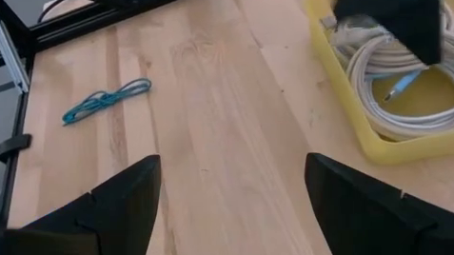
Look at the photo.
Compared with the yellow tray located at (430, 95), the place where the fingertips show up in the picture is lower.
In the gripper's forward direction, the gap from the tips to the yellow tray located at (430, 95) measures 26.1 cm.
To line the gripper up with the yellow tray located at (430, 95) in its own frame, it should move 26.8 cm right and 5.4 cm down.
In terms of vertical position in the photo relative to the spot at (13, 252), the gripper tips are further up.
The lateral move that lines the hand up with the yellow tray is 26.8 cm right.
